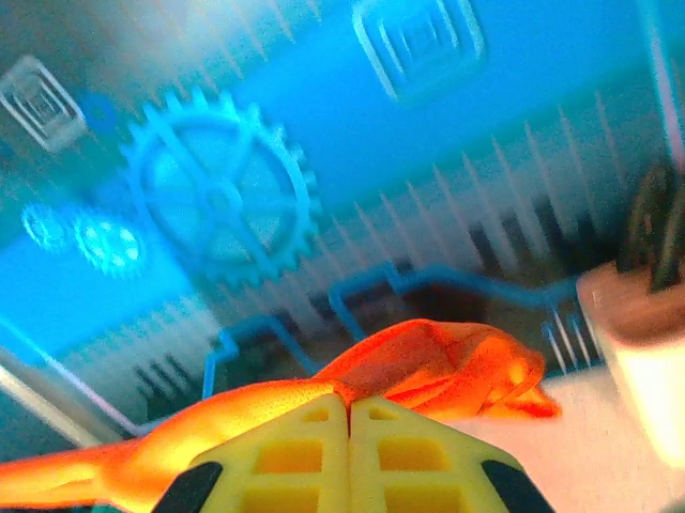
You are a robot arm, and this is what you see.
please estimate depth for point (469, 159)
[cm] 50.6
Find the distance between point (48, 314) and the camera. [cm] 74.9
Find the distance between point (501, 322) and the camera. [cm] 62.6
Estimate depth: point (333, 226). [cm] 58.1
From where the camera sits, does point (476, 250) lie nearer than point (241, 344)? yes
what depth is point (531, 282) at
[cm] 58.4
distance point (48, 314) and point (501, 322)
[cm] 77.9
